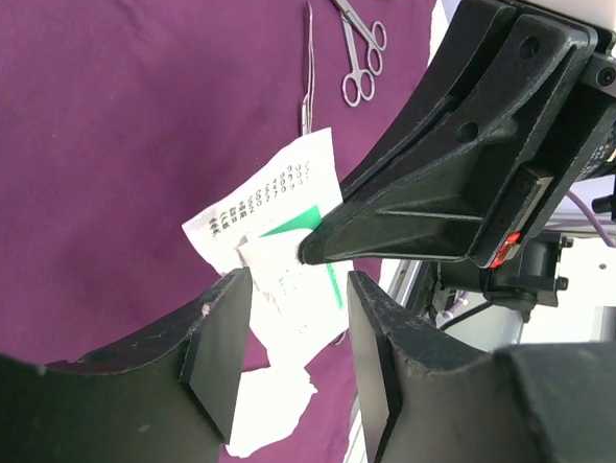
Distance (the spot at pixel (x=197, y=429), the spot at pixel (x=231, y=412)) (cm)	3
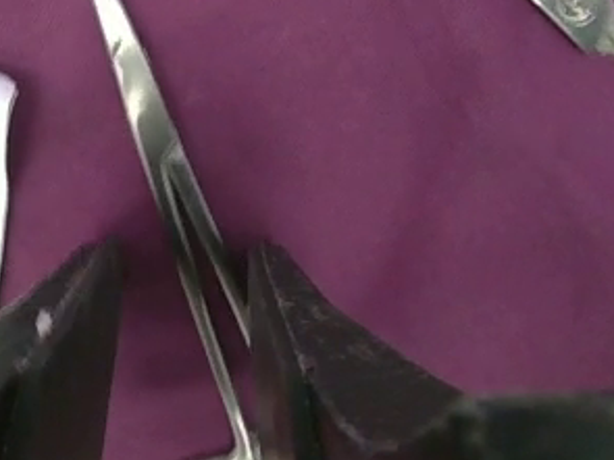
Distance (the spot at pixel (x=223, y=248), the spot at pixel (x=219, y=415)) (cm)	4
